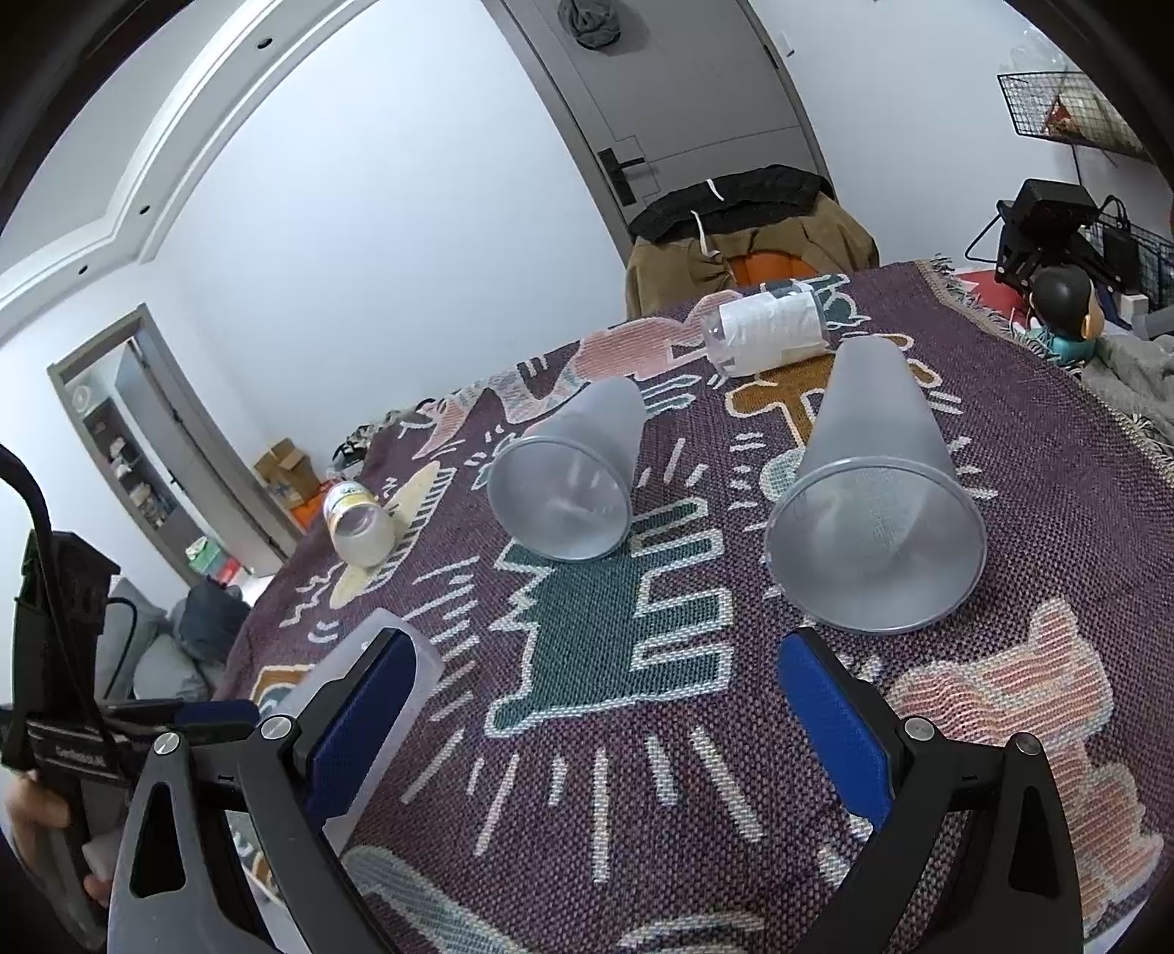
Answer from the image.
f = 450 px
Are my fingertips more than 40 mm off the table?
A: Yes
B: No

A: Yes

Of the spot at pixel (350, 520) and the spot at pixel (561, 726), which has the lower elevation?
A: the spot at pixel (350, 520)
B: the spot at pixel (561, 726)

B: the spot at pixel (561, 726)

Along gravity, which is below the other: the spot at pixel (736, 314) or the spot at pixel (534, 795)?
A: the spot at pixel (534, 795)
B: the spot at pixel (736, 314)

A: the spot at pixel (534, 795)

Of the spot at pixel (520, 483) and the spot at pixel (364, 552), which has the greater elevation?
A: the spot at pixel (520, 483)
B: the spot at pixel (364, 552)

A: the spot at pixel (520, 483)

